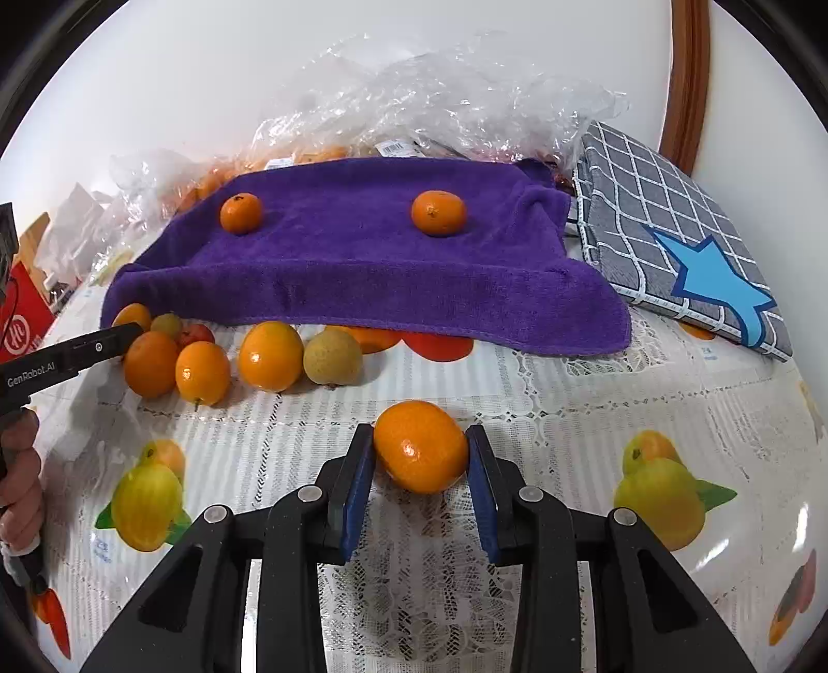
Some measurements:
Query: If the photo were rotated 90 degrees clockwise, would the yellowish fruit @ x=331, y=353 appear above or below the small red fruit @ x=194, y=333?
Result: below
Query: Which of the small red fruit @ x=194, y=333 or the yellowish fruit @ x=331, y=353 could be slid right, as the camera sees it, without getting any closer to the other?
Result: the yellowish fruit
